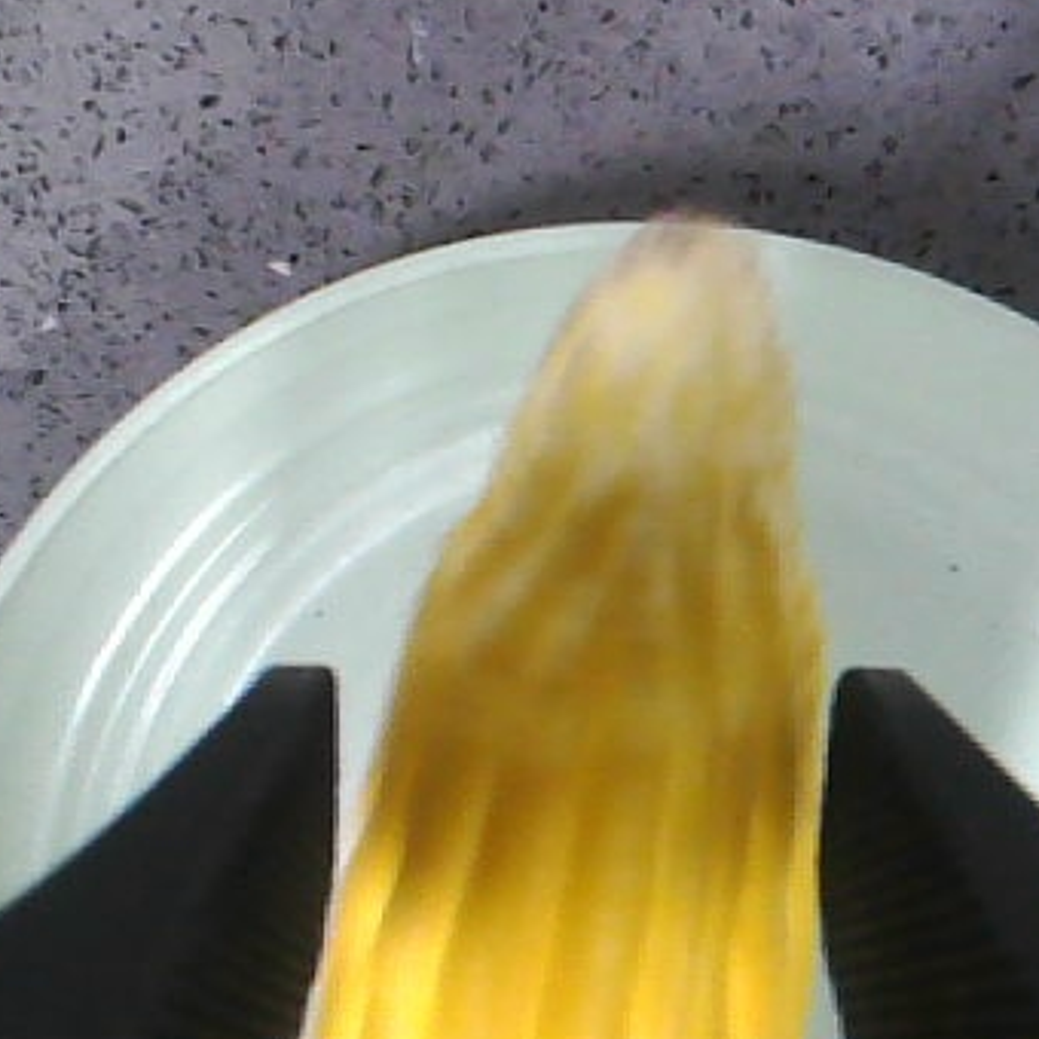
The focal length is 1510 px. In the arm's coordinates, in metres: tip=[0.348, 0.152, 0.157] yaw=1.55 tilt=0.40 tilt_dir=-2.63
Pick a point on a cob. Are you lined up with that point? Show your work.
Cob: at (572, 945)
Going straight down, the gripper lands at: (586, 780)
Error right in the picture ≈ 0.000 m
Error up in the picture ≈ -0.012 m
Picture right, in the arm's axes = (cos(yaw), sin(yaw)) = (cos(1.55), sin(1.55)) = (0.021, 1.000)
Picture up, in the arm's axes = (-sin(yaw), cos(yaw)) = (-1.000, 0.021)
Move = error right × picture right + error up × picture up = 0.000 × (0.021, 1.000) + (-0.012) × (-1.000, 0.021) = (0.012, 0.000) m
New position = tip + move = (0.348, 0.152) + (0.012, 0.000) = (0.360, 0.152) m
Length of the move = √(0.012² + 0.000²) = 0.012 m
Lined up (within 0.02 m)? 0.012 < 0.02, so yes
